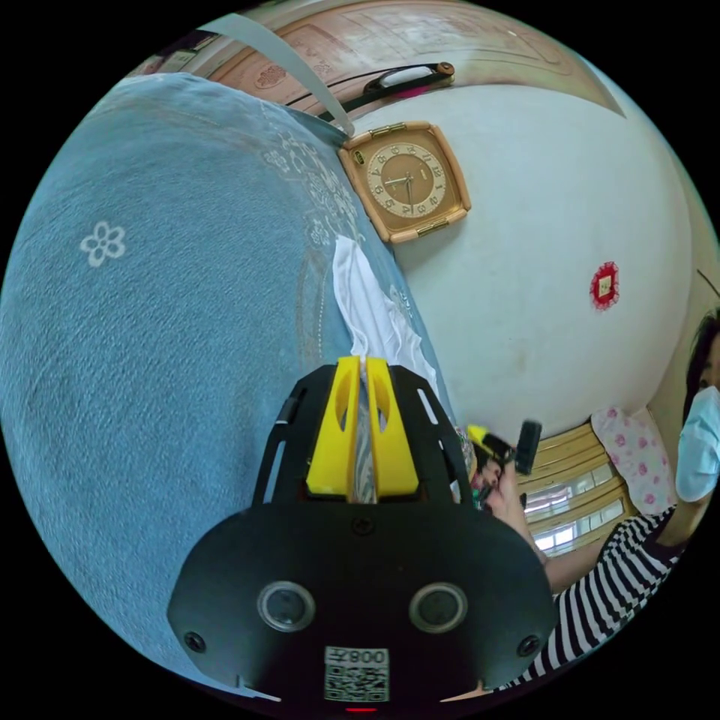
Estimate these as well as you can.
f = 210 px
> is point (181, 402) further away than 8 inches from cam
No.
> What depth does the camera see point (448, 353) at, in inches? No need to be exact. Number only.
50
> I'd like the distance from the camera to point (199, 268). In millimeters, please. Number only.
129
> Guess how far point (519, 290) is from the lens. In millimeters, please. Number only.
905
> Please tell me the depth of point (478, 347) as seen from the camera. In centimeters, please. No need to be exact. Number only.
121
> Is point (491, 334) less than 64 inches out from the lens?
Yes.
